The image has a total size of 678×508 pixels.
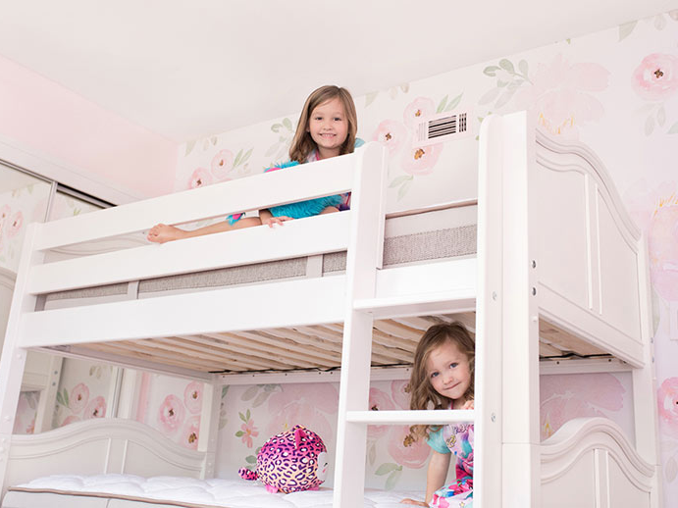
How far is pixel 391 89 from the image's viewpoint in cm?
284

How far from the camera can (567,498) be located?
4.32 feet

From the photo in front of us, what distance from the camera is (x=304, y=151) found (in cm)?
225

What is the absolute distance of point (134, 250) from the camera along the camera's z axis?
78.2 inches

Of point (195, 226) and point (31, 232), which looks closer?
point (31, 232)

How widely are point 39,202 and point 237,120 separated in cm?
90

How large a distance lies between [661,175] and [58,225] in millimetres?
1876

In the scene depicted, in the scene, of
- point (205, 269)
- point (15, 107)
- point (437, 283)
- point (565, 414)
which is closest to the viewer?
point (437, 283)

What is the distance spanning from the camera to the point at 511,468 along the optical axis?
1190 millimetres

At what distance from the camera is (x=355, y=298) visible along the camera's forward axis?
4.78ft

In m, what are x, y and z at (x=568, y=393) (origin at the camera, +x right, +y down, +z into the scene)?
(0.70, 0.42, 2.16)

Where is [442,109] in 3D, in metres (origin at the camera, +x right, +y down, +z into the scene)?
(0.39, -0.54, 2.69)

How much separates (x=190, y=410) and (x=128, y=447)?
1.47ft

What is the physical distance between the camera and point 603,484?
1484 millimetres

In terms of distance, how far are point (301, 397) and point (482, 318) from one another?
1609 mm

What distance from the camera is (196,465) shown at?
281 cm

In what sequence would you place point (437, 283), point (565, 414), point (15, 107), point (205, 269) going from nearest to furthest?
1. point (437, 283)
2. point (205, 269)
3. point (565, 414)
4. point (15, 107)

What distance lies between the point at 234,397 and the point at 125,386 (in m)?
0.53

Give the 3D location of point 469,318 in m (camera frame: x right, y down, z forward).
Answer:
(0.32, 0.16, 1.74)

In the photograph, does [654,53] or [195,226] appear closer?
[654,53]

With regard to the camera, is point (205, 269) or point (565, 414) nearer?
point (205, 269)

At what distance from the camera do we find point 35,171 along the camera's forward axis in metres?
2.83

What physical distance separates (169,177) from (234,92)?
2.19 feet
